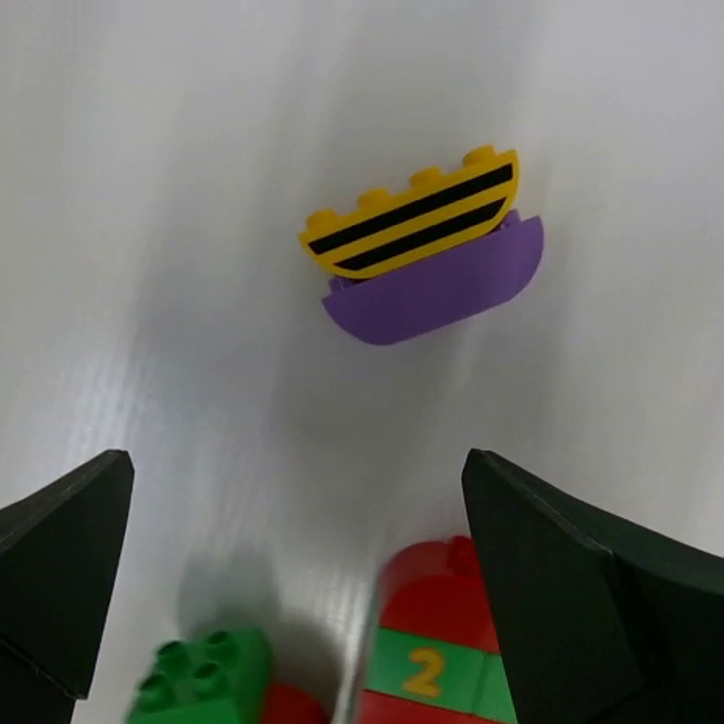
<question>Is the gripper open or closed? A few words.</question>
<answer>It is open</answer>
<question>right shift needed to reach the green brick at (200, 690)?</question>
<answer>nope</answer>
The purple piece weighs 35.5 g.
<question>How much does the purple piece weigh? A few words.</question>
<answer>35.5 g</answer>
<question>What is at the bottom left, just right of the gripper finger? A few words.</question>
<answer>A green toy brick</answer>
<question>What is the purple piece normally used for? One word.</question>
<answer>Building</answer>
